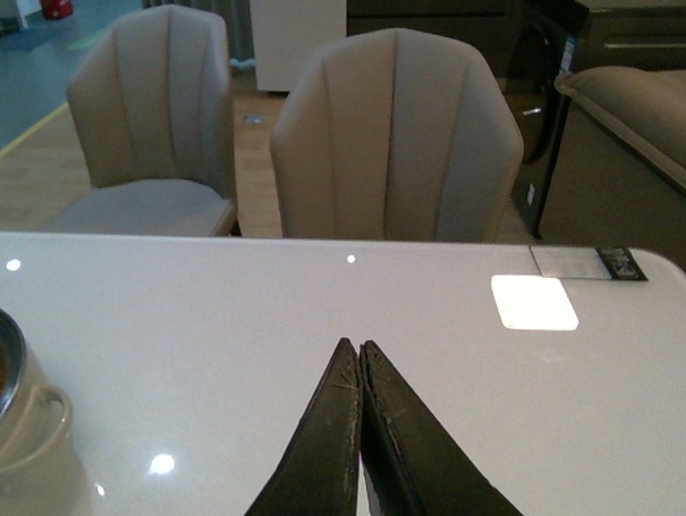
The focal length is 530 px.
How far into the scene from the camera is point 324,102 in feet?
3.342

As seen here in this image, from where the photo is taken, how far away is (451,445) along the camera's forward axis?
0.247 ft

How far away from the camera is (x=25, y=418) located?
34.6 centimetres

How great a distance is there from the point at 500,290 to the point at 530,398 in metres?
0.175

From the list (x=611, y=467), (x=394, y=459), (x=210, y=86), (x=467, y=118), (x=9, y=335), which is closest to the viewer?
(x=394, y=459)

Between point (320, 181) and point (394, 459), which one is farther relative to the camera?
point (320, 181)

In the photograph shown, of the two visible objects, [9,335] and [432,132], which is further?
[432,132]

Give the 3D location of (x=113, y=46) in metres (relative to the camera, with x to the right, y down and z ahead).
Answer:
(-0.589, -0.540, 1.294)

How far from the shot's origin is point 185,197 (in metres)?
1.448

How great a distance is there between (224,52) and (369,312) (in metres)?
0.872

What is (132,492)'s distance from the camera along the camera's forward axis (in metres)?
0.448

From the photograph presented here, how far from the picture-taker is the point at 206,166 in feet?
4.672

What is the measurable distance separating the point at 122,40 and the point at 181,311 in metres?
0.965

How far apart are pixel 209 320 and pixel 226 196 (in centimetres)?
87.1

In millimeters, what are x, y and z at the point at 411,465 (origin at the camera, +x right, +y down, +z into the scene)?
(9, 27, 71)

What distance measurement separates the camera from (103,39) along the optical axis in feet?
4.194

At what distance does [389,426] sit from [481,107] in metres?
1.007

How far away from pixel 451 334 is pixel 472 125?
52.8 cm

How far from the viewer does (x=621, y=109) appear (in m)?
1.446

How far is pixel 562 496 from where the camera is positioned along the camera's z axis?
0.474 metres

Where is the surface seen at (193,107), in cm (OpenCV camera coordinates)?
(-38.6, -38.8, 132.8)

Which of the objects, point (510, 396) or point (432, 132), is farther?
point (432, 132)

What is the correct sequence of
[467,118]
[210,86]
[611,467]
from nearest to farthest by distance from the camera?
[611,467], [467,118], [210,86]
